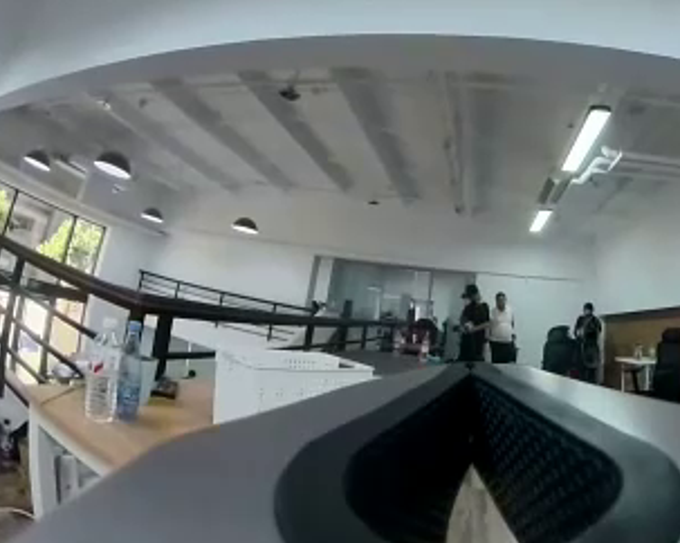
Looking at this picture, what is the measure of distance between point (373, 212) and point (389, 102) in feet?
10.41

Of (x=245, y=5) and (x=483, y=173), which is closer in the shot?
(x=245, y=5)

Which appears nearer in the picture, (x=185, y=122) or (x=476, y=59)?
(x=476, y=59)

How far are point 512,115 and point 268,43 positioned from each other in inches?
114.78

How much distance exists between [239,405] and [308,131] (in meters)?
5.10

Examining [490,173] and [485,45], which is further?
[490,173]

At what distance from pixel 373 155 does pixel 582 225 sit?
4108 millimetres

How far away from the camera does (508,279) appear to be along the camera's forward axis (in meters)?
5.79

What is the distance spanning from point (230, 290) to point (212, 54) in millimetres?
6318

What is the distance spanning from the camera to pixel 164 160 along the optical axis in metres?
7.04

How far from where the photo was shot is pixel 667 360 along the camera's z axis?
2.38 metres

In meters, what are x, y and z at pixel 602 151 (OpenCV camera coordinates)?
(2.349, -1.062, 2.331)

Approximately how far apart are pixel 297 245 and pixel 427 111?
418.3cm

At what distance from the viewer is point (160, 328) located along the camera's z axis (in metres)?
1.48

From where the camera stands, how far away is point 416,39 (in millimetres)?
1090

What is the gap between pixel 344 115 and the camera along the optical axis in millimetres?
4515

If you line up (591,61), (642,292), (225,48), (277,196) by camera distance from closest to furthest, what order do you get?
(591,61) → (225,48) → (642,292) → (277,196)

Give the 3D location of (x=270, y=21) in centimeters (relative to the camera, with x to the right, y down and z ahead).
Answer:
(-39.8, -110.3, 136.8)

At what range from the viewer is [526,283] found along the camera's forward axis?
5644mm

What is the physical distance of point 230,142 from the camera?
5826 millimetres

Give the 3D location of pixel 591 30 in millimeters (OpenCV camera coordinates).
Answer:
(870, -893, 809)

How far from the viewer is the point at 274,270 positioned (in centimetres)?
726.0

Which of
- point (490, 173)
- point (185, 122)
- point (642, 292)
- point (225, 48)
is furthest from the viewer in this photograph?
point (185, 122)
